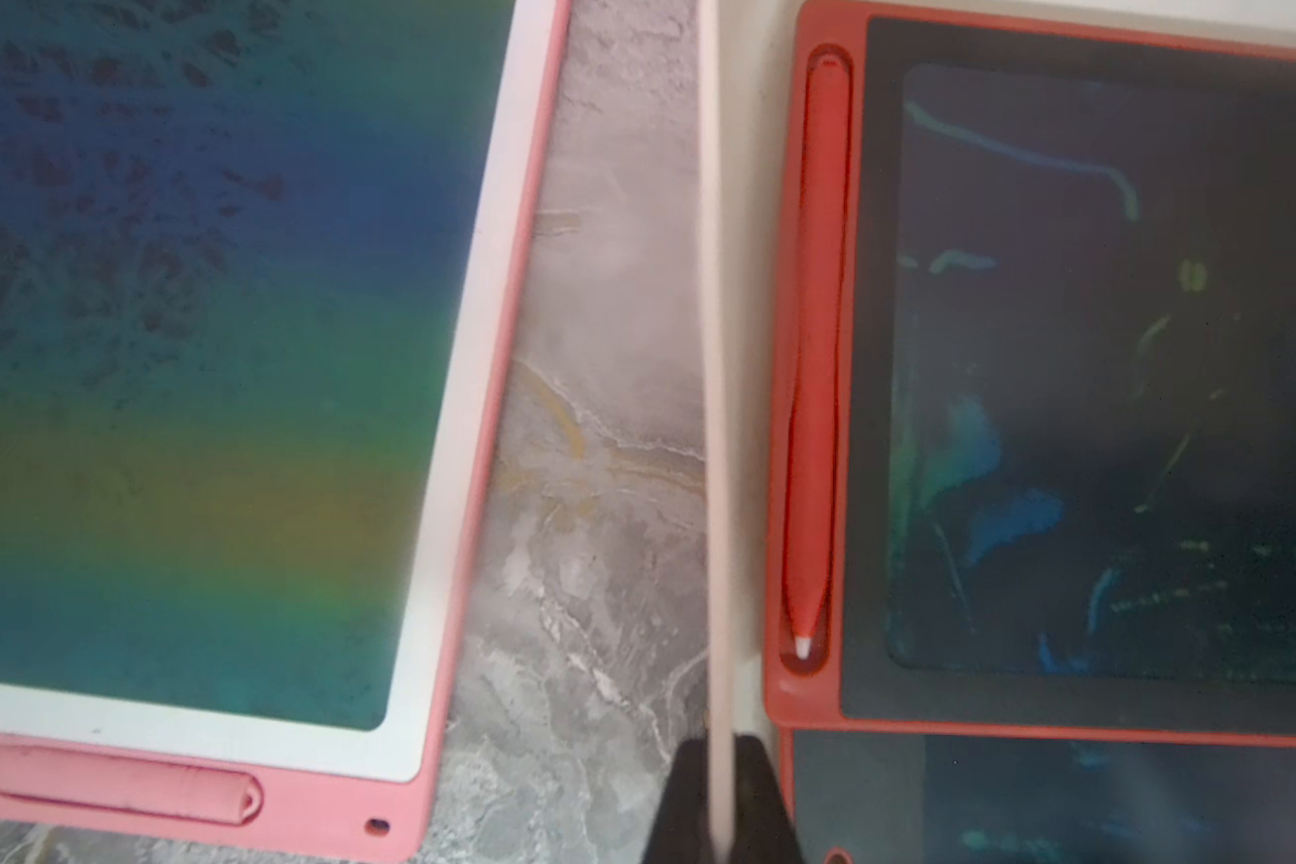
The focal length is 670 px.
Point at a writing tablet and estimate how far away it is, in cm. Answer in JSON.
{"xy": [1229, 442], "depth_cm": 14.9}
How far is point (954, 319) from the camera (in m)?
0.144
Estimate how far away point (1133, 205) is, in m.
0.146
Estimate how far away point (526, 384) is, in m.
0.152
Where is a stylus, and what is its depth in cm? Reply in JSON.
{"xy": [825, 91], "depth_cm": 14.3}
